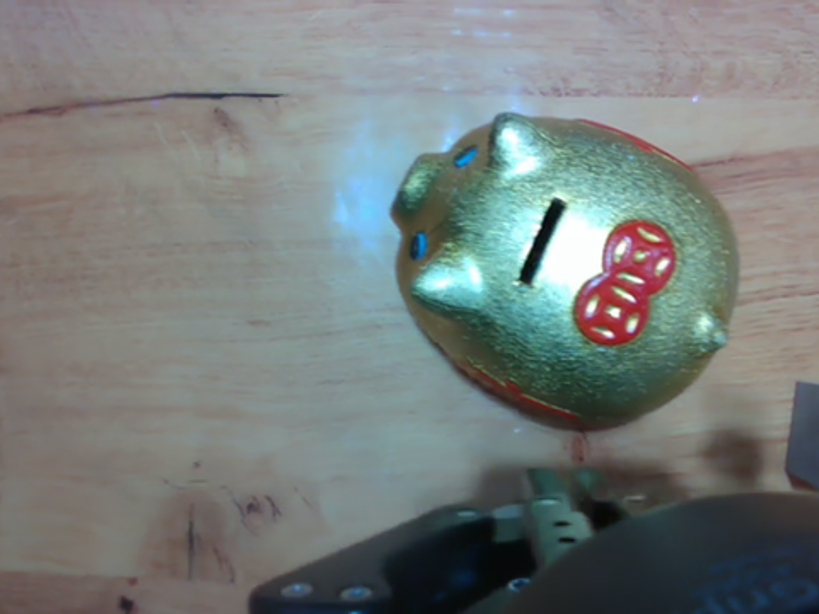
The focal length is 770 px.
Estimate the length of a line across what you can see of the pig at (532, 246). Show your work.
Real span ≈ 15.3 cm
Edges: (407, 175), (715, 351)
Span in the image = √((715 - 407)² + (351 - 175)²) = 355 px
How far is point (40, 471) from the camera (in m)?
0.439
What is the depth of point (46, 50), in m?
0.440
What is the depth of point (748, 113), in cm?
41.7
